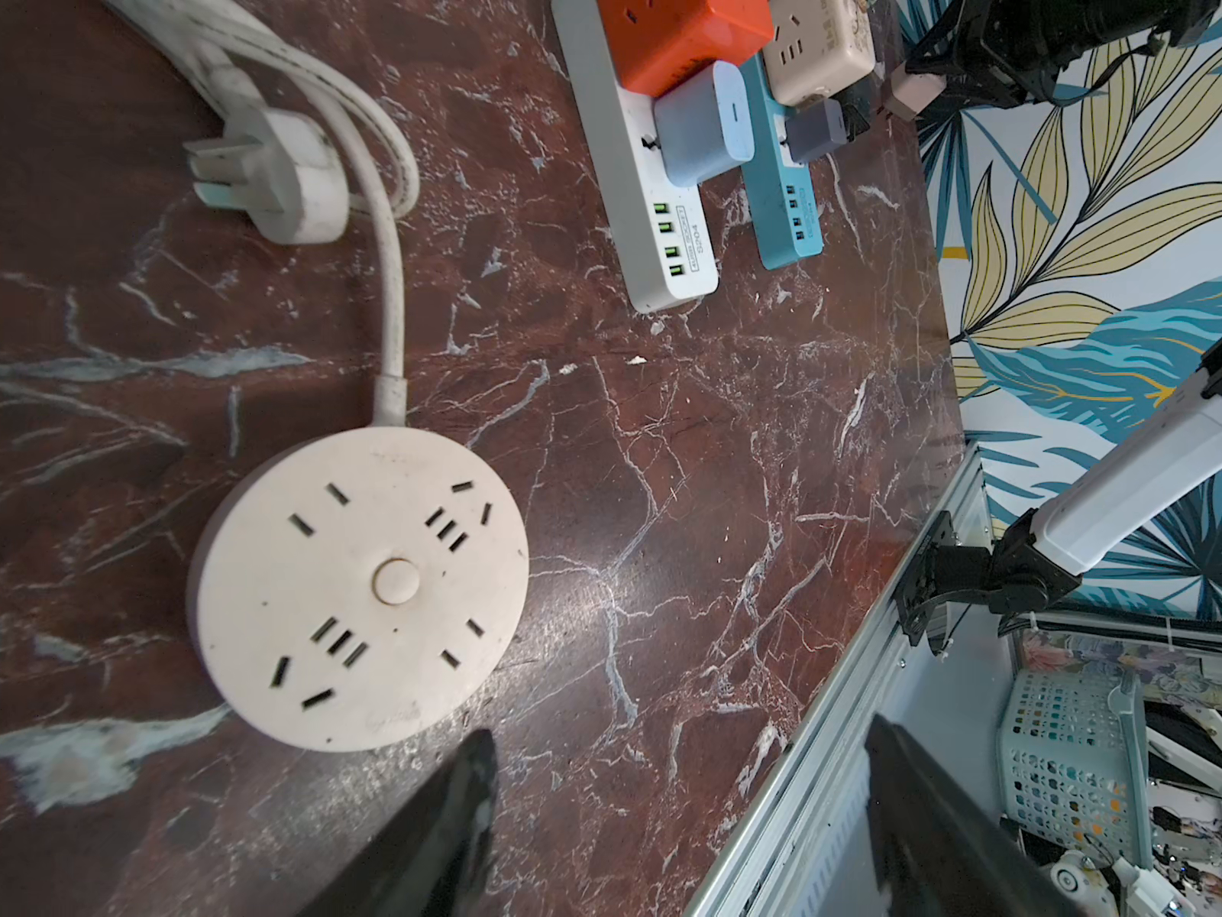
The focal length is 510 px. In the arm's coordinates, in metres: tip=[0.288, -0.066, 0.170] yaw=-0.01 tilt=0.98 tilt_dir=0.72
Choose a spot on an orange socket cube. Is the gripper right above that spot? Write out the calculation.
Orange socket cube: pixel (668, 36)
Going straight down, the gripper lands at: (420, 644)
Gap right in the picture ≈ 0.080 m
Gap up in the picture ≈ 0.248 m
Picture right, in the arm's axes = (cos(yaw), sin(yaw)) = (cos(-0.01), sin(-0.01)) = (1.000, -0.010)
Picture up, in the arm's axes = (-sin(yaw), cos(yaw)) = (0.010, 1.000)
Move = gap right · picture right + gap up · picture up = 0.080 · (1.000, -0.010) + 0.248 · (0.010, 1.000) = (0.082, 0.247) m
Goal = tip + move = (0.288, -0.066) + (0.082, 0.247) = (0.370, 0.181) m
Distance to move = √(0.082² + 0.247²) = 0.260 m
Lined up (within 0.02 m)? 0.260 ≥ 0.02, so no
